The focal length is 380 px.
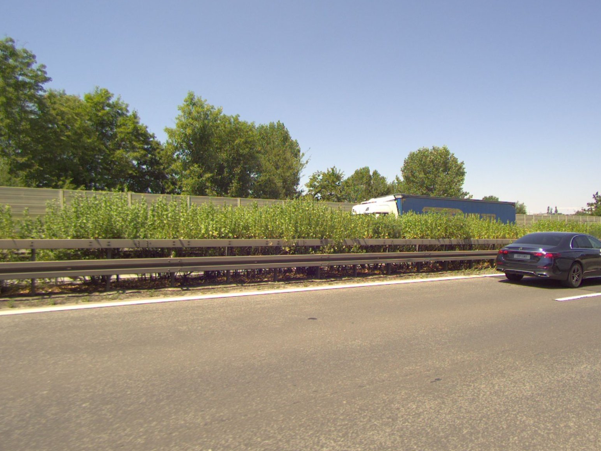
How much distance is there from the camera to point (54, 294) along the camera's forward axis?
758cm

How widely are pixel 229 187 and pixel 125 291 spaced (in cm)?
2694

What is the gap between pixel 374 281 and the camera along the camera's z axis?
10.3 m

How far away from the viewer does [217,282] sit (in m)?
9.37

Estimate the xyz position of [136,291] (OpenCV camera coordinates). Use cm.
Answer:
(-342, 132, 811)

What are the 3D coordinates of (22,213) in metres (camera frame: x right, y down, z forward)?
(-5.99, -0.25, 8.42)

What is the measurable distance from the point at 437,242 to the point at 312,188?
2981 cm

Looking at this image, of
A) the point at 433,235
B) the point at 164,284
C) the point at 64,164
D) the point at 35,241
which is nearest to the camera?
the point at 35,241

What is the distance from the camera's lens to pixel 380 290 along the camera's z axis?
887 centimetres

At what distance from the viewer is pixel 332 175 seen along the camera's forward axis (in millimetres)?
44373

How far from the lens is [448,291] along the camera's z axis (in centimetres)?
891

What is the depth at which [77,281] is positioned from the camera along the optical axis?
9.66 meters

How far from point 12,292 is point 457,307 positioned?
8.52 m

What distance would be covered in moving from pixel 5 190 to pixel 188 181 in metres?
12.6

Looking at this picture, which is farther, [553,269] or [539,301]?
[553,269]

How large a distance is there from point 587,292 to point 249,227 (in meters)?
8.45

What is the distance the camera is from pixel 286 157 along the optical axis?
39768 millimetres

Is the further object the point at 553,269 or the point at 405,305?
the point at 553,269

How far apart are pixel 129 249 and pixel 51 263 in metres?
2.57

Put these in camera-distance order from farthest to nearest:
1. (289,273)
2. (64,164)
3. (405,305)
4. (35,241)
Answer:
1. (64,164)
2. (289,273)
3. (35,241)
4. (405,305)

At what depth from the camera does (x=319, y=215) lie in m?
11.0

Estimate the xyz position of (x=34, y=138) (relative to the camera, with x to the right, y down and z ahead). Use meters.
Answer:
(-20.62, -6.44, 30.29)

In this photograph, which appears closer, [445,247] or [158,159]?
[445,247]
